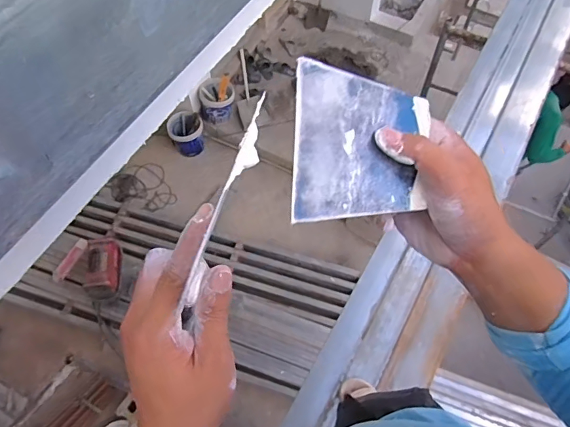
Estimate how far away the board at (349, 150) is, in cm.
30.4
